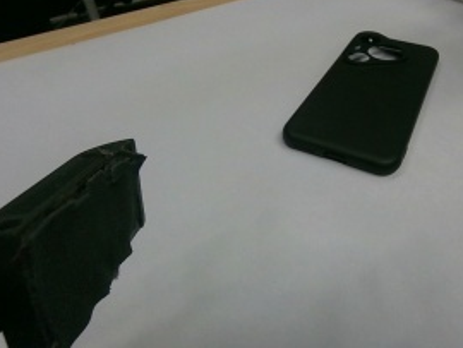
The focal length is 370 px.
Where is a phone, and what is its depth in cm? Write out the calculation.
Location: (366, 100)
Opposite edges: (319, 82), (418, 117)
Size in pixels = sqrt((418 - 319)^2 + (117 - 82)^2) = 105 px
Real size: about 7.5 cm
Depth = focal length * real size / size in pixels = 370 * 7.5 / 105 = 26.4 cm
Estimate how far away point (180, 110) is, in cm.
27.4
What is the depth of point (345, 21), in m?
0.390
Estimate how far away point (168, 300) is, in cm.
16.6
